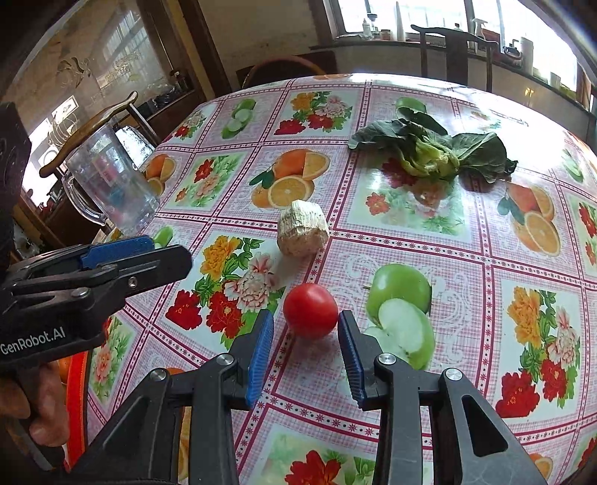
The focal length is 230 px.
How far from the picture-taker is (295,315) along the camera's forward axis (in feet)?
0.375

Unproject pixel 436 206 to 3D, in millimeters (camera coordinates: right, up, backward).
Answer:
(107, 41, -161)

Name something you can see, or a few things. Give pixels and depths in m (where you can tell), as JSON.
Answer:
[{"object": "pale cut chunk", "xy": [303, 228], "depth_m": 0.141}, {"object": "table", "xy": [466, 239], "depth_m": 0.139}, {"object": "tomato", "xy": [310, 315], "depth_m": 0.112}, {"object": "glass mug", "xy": [112, 183]}]

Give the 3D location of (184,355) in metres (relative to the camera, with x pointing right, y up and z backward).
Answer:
(-0.087, -0.072, -0.140)

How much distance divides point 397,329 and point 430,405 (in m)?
0.062

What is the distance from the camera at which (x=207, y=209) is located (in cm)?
23.1

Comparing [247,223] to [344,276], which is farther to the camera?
[247,223]

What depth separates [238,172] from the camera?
251 millimetres

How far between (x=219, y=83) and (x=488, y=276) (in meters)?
1.848

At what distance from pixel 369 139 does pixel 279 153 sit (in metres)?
0.103

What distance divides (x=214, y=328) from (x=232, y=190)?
152mm

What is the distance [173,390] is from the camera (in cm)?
6.1

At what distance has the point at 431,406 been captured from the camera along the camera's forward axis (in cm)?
6.1

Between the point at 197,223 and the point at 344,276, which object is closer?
the point at 344,276

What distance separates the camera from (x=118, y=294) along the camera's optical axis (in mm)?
72

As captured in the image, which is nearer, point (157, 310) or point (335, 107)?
point (157, 310)

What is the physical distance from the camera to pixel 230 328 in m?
0.146

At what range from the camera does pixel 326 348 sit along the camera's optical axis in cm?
12.6
